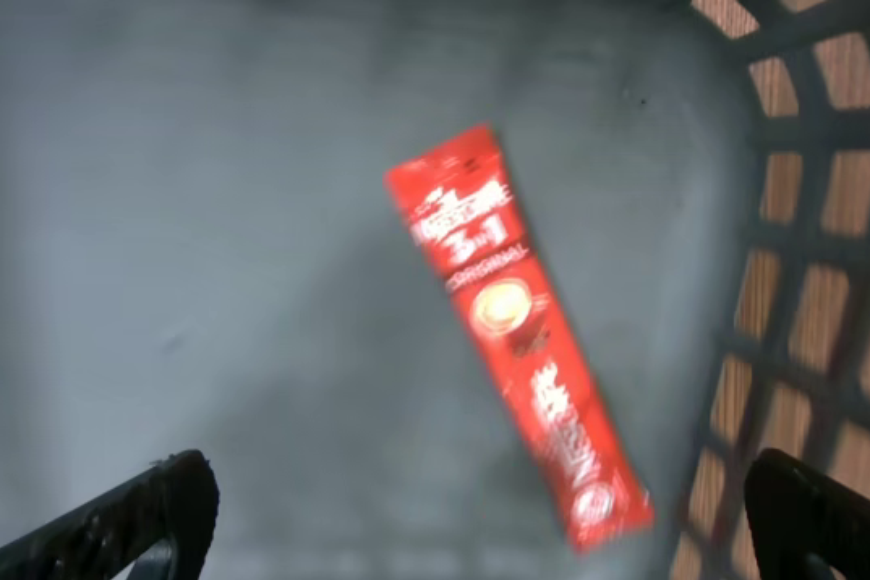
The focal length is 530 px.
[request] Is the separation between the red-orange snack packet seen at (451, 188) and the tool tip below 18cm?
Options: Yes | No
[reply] Yes
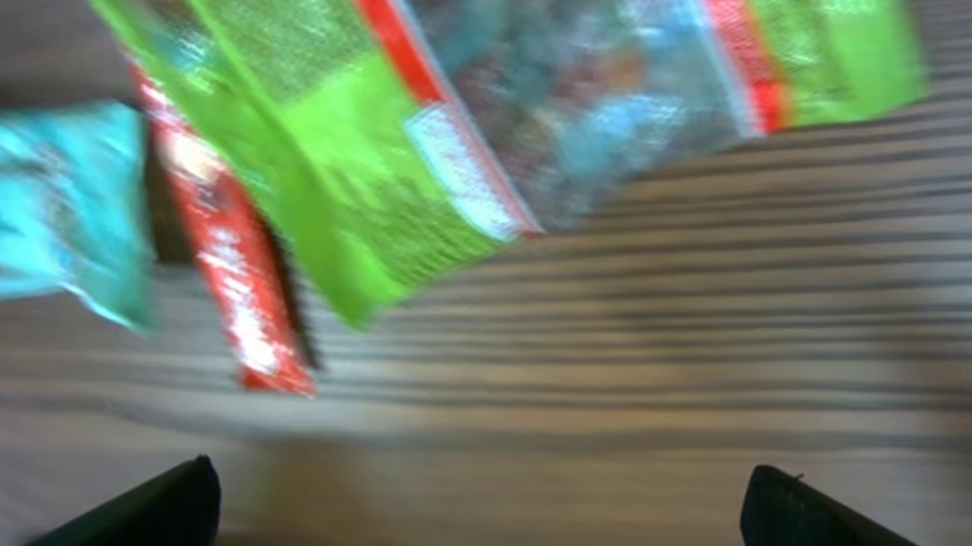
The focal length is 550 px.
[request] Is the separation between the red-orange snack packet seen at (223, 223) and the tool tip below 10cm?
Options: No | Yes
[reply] No
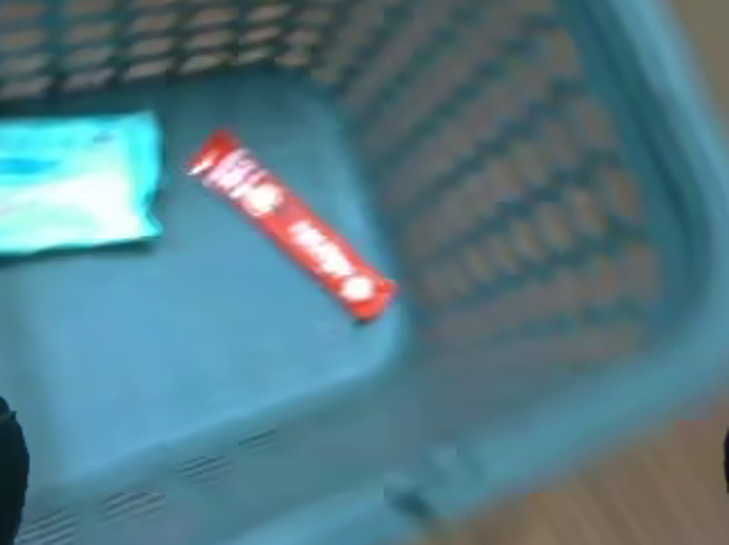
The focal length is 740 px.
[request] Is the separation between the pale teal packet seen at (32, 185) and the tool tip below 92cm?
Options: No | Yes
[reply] Yes
